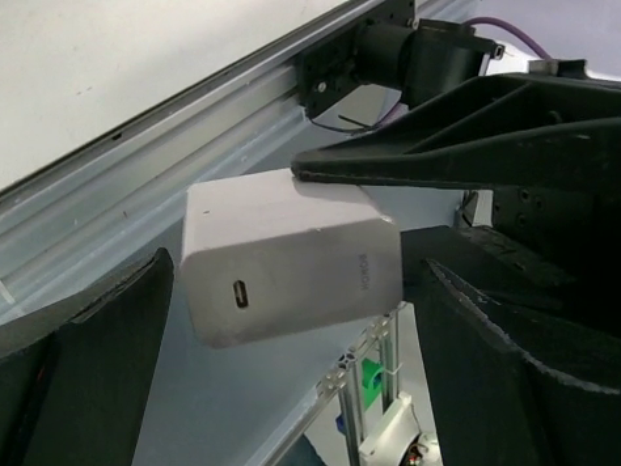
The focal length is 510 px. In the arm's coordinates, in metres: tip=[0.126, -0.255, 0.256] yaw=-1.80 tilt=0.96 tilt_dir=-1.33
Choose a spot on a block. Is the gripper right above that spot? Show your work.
Block: at (288, 267)
Going straight down, the gripper lands at: (292, 265)
Error right in the picture ≈ -0.015 m
Error up in the picture ≈ 0.013 m
Picture right, in the arm's axes = (cos(yaw), sin(yaw)) = (cos(-1.80), sin(-1.80)) = (-0.227, -0.974)
Picture up, in the arm's axes = (-sin(yaw), cos(yaw)) = (0.974, -0.227)
Move = error right × picture right + error up × picture up = -0.015 × (-0.227, -0.974) + 0.013 × (0.974, -0.227) = (0.016, 0.012) m
New position = tip + move = (0.126, -0.255) + (0.016, 0.012) = (0.142, -0.243) m
Length of the move = √(0.016² + 0.012²) = 0.02000 m
Lined up (within 0.02 m)? 0.02000 ≥ 0.02, so no
